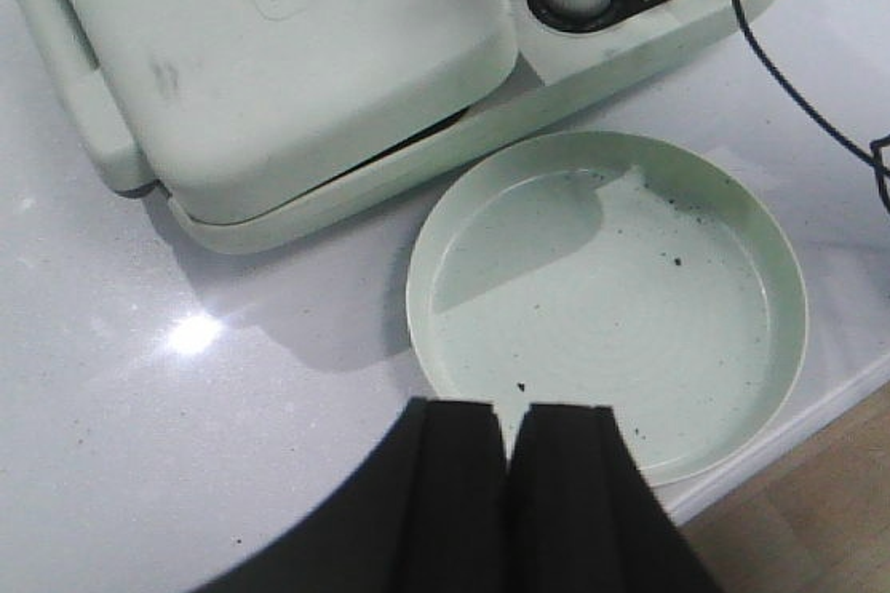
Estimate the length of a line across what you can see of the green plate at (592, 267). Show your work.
Real size ≈ 18.4 cm
Edge pixels: (418, 243), (803, 355)
Size in pixels = √((803 - 418)² + (355 - 243)²) = 401 px
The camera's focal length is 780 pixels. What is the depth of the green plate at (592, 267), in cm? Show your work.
Distance = focal length · real size / size in pixels = 780 · 18.4 / 401 = 35.8 cm
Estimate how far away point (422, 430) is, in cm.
10.4
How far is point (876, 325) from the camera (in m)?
0.38
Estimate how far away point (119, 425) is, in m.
0.35
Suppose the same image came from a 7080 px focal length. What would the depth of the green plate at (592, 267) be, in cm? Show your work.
Distance = focal length · real size / size in pixels = 7080 · 18.4 / 401 = 324.9 cm
